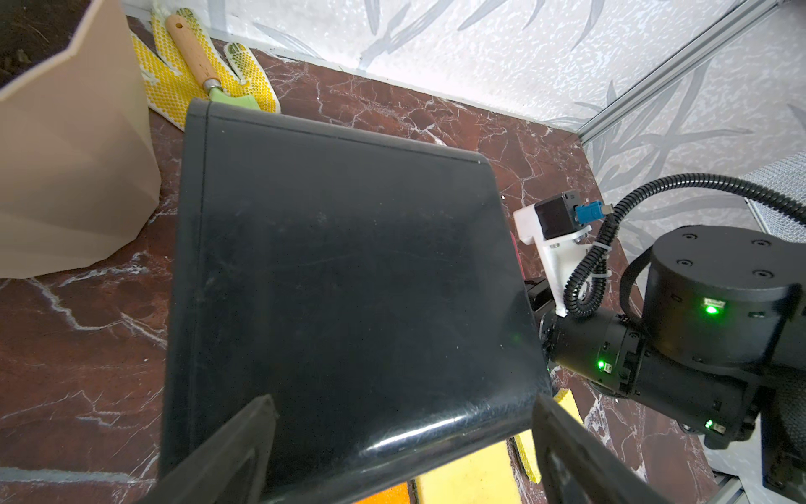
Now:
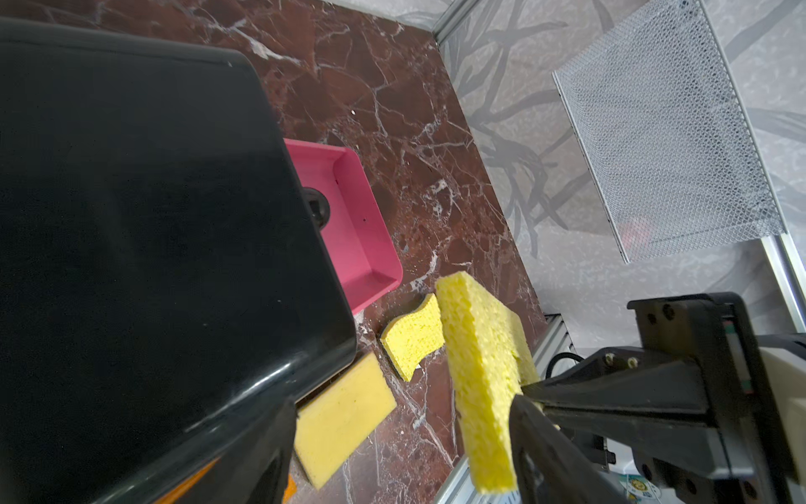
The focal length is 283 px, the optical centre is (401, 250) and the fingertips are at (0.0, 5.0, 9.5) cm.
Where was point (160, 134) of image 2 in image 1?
[443, 205]
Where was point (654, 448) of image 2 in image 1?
out of view
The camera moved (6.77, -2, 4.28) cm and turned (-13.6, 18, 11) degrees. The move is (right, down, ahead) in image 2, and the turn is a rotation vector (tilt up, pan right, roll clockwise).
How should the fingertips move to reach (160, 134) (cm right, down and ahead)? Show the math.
Match in image 1: (443, 205)
Lens distortion: small
Without the rotation = (443, 205) rotated by (13.6, -18, -11) degrees = (336, 132)
Shift in x = 336 - 160 = 176 px
Pixels from centre = 336 - 401 = -65 px
Depth = (focal length * move right - pixels from centre * move ahead) / shift = (283 * 6.77 - (-65) * 4.28) / 176 = (1915.91 - (-278.2)) / 176 = 2194.11 / 176 = 12.5 cm
Right of the camera ≈ -10.7 cm
Down from the camera ≈ -4.8 cm
From the fingertips = (right, down, depth) - fingertips = (-10.7, -4.8, 12.5) - (0.0, 5.0, 9.5) = (-10.7, -9.8, 3.0) cm
Between the fingers? no
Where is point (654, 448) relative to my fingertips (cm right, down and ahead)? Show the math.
Match in image 1: out of view, so can't triangulate
Depth by eye ≈ 13.0 cm
Right of the camera ≈ 11.7 cm
Down from the camera ≈ 8.5 cm
From the fingertips = (right, down, depth) - fingertips = (11.7, 8.5, 13.0) - (0.0, 5.0, 9.5) = (11.7, 3.5, 3.5) cm
Between the fingers? no
